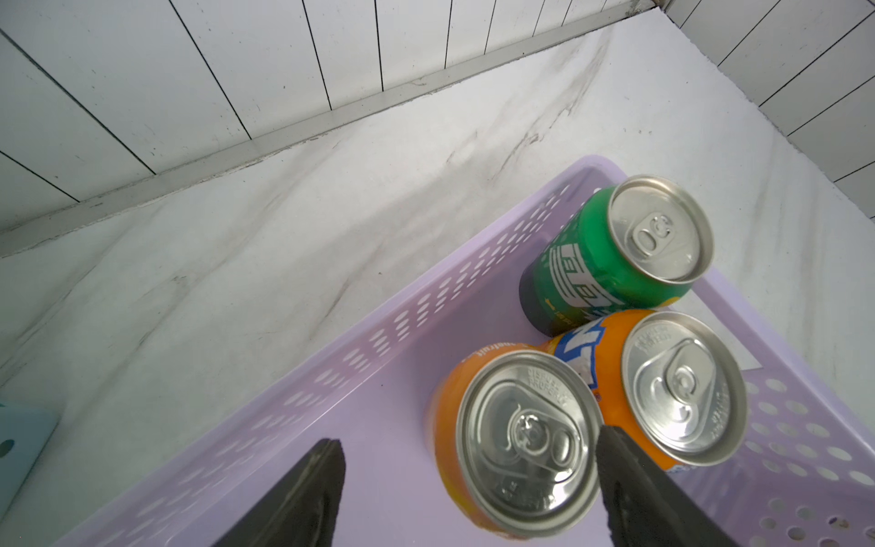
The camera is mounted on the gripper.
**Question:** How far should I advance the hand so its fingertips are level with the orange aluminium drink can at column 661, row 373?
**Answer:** About 2.7 cm along the axis.

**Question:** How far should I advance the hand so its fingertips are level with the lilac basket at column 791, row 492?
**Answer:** About 5.6 cm along the axis.

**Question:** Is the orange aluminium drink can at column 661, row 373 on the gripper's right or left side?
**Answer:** Right, judging by the image.

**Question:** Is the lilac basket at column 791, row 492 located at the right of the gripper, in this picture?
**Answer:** yes

